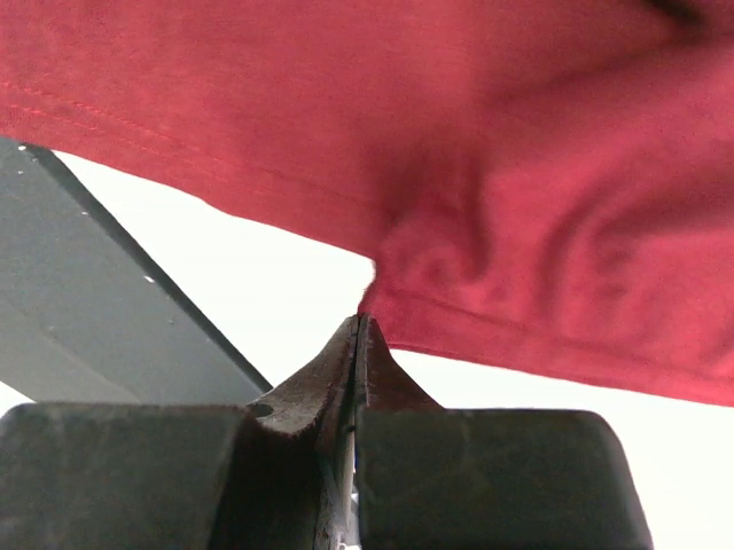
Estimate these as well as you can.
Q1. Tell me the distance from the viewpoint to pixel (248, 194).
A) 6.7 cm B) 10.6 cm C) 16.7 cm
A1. C

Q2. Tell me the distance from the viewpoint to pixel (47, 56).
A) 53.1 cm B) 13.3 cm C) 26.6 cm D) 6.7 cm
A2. B

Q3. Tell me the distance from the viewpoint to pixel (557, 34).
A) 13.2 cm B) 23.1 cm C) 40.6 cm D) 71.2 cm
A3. A

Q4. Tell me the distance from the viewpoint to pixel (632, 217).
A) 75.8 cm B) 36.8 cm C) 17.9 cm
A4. C

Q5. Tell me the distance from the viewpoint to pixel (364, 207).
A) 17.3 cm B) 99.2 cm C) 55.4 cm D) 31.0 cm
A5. A

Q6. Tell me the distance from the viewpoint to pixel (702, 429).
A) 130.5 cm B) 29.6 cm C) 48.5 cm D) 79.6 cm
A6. B

